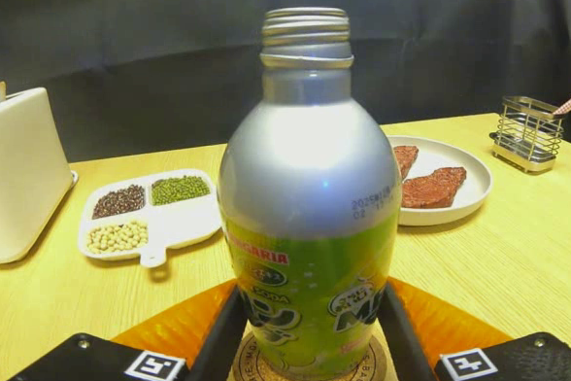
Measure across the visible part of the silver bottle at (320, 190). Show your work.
Physical span ≈ 5.4 cm
Endpoints: (223, 211), (398, 174)
Span in the image = √((398 − 223)² + (211 − 174)²) = 179 px
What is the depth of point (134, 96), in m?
0.48
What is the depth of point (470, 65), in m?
0.75
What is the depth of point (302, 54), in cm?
8.2
